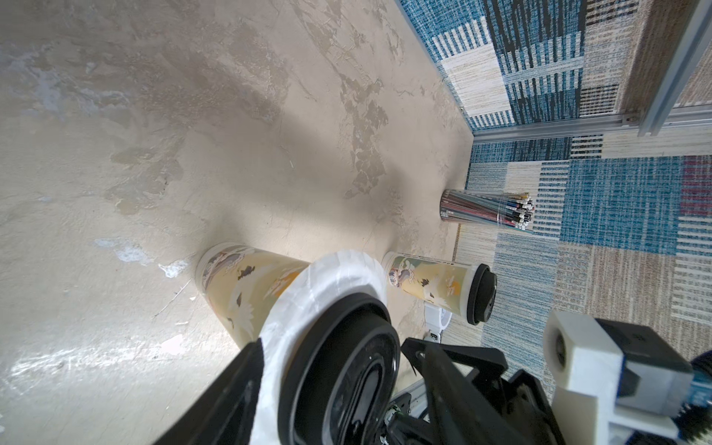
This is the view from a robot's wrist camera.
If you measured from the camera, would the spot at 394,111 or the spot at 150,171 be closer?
The spot at 150,171.

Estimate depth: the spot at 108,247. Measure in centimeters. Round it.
Around 19 cm.

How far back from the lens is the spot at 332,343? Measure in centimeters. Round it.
Around 12 cm.

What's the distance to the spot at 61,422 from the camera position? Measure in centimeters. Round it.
Around 19 cm.

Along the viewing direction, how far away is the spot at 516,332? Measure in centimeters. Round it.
Around 69 cm.

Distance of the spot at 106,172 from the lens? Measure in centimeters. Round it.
Around 19 cm.

